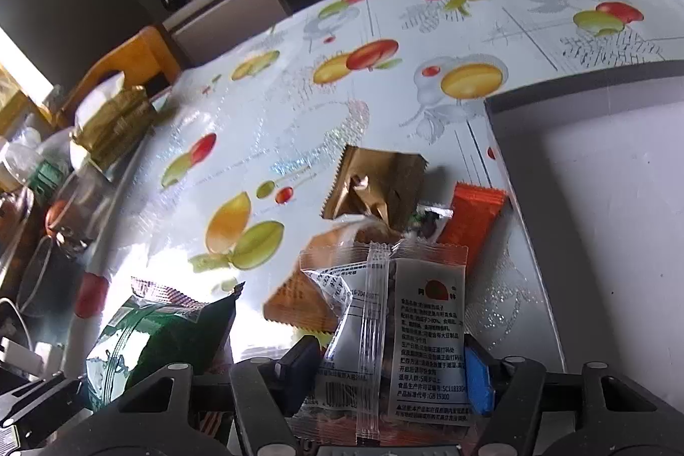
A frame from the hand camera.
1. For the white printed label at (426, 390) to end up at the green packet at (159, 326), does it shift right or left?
Left
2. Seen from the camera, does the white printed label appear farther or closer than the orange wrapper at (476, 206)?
Closer
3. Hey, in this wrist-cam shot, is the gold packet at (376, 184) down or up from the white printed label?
Up
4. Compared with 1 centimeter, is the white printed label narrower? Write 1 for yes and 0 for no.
0
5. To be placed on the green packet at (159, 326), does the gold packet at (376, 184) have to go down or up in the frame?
Down
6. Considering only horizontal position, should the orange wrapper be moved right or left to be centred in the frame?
Left
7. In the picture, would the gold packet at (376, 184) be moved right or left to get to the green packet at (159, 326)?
Left
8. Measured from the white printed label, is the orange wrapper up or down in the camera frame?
Up
